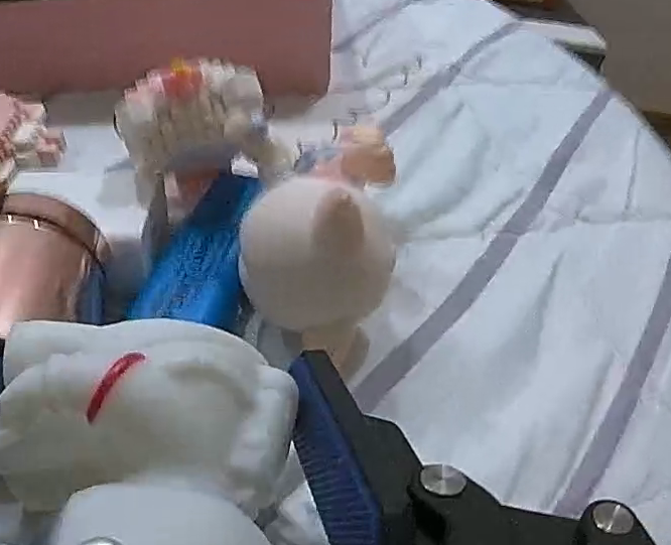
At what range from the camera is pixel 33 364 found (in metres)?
0.093

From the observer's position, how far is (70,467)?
0.279ft

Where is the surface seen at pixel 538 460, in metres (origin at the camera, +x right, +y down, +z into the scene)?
(0.053, 0.046, 0.144)

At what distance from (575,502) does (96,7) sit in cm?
24.0

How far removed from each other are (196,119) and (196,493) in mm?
115

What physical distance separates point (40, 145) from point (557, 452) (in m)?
0.189

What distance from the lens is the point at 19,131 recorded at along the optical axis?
19.3 cm

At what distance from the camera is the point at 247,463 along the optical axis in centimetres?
9.3

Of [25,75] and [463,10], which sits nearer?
[25,75]

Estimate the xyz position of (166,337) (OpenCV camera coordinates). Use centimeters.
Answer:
(-2.7, 1.1, 9.6)

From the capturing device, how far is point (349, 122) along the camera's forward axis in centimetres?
24.3

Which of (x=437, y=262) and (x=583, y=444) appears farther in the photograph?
(x=437, y=262)

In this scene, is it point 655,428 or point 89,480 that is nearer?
point 89,480

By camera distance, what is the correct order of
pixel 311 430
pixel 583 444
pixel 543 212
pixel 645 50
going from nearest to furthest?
pixel 311 430
pixel 583 444
pixel 543 212
pixel 645 50

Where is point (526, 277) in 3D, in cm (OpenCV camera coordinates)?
(6.0, 0.3, 18.8)

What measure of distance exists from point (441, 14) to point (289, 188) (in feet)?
0.754

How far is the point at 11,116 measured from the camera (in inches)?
7.59

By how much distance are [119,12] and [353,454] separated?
8.14 inches

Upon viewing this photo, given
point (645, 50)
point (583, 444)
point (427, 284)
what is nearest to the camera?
point (583, 444)

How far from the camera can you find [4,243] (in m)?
0.129

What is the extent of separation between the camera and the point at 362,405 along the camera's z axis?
0.499ft

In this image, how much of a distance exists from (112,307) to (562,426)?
126 mm

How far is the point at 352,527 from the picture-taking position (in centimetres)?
8.6
